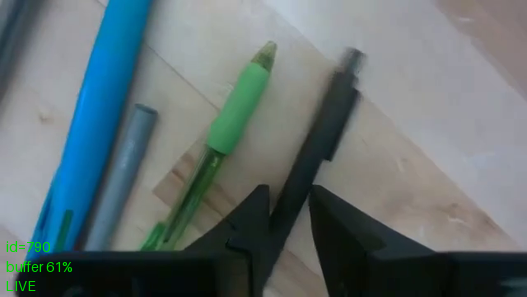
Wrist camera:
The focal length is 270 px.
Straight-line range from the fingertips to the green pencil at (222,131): 3.8 cm.
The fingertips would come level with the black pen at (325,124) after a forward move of 0.6 cm.
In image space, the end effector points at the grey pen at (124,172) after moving up.
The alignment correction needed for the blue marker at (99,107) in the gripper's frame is 7.0 cm to the left and 3.7 cm up.
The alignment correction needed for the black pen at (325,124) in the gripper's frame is 1.3 cm to the right and 2.9 cm up.
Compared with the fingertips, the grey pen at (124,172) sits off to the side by 6.5 cm to the left.
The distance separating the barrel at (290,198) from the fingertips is 0.4 cm.
